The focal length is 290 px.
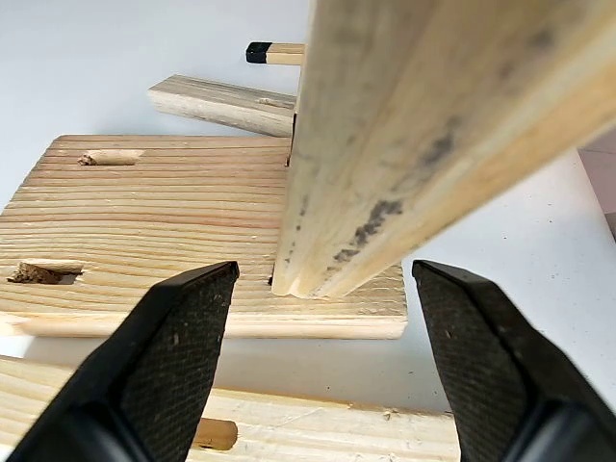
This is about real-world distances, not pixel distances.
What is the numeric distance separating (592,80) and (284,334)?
0.472ft

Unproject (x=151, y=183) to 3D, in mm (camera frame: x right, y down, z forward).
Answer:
(-102, -41, 182)

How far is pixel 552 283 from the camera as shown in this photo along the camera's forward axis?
0.598 feet

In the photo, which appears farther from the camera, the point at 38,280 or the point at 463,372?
the point at 38,280

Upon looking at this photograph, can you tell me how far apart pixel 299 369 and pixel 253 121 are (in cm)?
19.7

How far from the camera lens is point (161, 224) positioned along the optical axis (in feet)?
0.54

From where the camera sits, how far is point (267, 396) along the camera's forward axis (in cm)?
12.6

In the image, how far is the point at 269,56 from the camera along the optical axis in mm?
288

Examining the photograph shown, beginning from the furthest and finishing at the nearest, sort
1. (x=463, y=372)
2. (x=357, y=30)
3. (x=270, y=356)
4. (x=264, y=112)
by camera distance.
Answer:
(x=264, y=112) → (x=270, y=356) → (x=463, y=372) → (x=357, y=30)

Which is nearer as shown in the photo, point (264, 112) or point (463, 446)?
point (463, 446)

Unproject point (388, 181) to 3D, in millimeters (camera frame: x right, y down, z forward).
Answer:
(15, -15, 62)

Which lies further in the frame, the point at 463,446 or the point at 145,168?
the point at 145,168

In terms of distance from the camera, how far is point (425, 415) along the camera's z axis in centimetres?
12.3

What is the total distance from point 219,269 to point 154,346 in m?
0.04

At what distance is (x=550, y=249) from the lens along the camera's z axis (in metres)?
0.20

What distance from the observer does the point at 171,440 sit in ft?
0.20

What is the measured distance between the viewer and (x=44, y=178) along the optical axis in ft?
0.60

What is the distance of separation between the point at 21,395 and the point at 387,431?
16.1cm

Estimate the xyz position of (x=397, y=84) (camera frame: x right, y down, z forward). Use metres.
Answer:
(0.013, -0.026, 0.046)

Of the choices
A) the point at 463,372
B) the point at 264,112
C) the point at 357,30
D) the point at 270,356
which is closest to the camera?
the point at 357,30

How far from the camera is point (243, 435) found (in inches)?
4.74

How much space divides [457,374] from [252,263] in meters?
0.11

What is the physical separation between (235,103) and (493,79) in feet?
0.80
